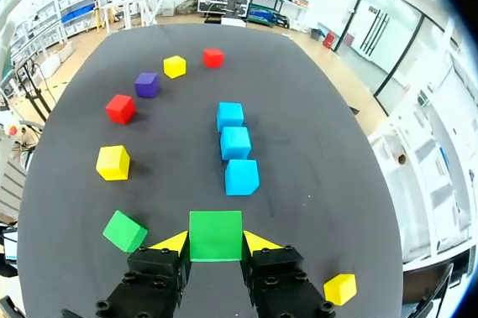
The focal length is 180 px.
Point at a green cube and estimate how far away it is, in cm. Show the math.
Location: (215, 235)
Opposite edges: (189, 236), (243, 236)
Span in the image = 243 - 189 = 54 px
True span ≈ 3.0 cm
Distance from the camera = focal length × true span / span in the image = 180 × 3.0 / 54 = 10.0 cm
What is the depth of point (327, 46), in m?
2.929
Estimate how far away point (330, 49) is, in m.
2.889
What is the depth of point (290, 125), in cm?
26.8
